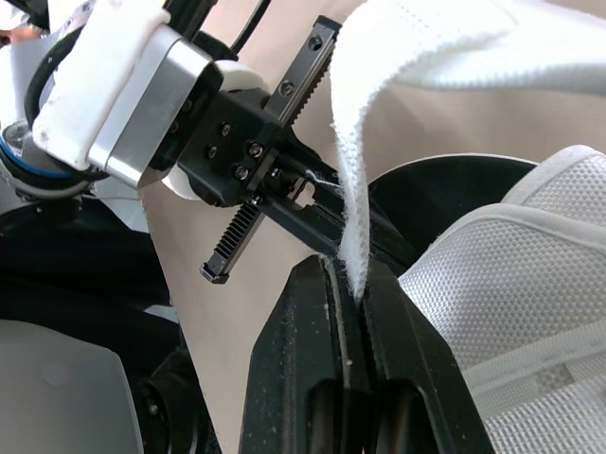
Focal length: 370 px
What depth would a depth sensor at the camera report for point (247, 137), in centimeters? No need to be exact. Digits only.
13
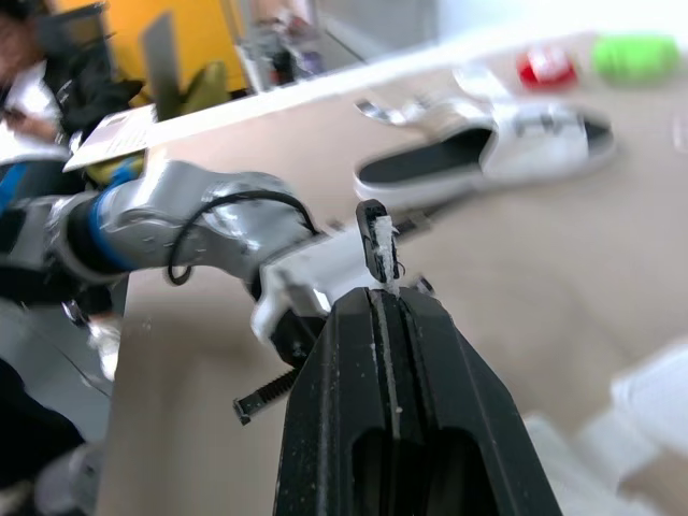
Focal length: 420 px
What depth would a depth sensor at the camera report for point (470, 162), in centimeters? No need to be exact. Digits only.
39
